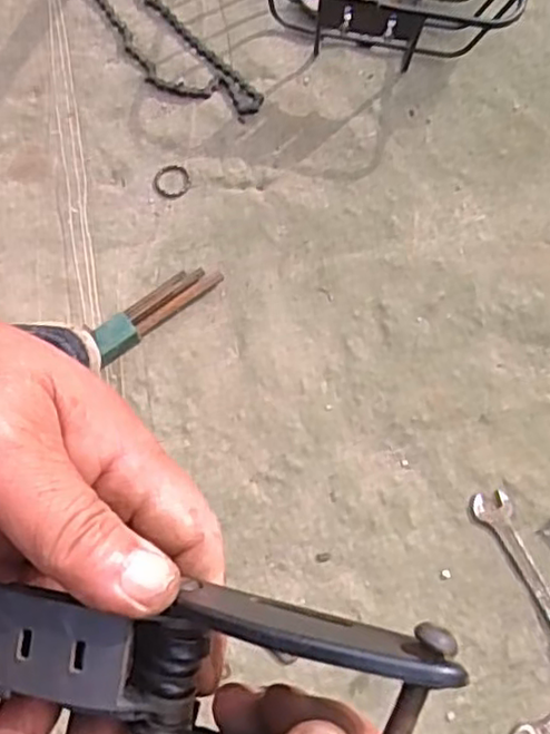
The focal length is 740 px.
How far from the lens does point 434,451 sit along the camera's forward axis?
2.256 ft

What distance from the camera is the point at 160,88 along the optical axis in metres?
0.748

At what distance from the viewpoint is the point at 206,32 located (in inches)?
29.84

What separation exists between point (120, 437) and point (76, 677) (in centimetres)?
6.5

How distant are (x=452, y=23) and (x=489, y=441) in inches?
16.89

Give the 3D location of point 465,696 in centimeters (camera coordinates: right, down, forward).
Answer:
(15.4, 26.8, 63.4)

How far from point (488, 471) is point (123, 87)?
52.2 centimetres

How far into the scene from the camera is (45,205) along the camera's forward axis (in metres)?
0.716

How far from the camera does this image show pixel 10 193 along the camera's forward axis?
0.721 meters

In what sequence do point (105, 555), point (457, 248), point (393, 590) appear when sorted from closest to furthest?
point (105, 555)
point (393, 590)
point (457, 248)

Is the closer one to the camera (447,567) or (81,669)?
(81,669)

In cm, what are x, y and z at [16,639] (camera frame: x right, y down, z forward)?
(-7.1, 7.5, 20.2)

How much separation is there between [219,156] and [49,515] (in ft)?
1.977

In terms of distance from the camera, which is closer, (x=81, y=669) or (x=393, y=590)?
(x=81, y=669)

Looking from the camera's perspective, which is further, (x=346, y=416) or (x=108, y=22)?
(x=108, y=22)

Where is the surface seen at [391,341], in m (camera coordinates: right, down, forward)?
(0.108, -0.025, 0.704)

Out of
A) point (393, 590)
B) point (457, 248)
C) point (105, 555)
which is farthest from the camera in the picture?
point (457, 248)

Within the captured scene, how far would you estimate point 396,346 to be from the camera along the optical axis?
27.70 inches

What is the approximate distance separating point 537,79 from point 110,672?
751 millimetres

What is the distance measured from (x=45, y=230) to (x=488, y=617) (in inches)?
21.12

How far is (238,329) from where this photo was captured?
0.699 m

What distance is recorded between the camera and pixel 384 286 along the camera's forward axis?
712mm

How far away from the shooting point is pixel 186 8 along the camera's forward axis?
2.523 ft
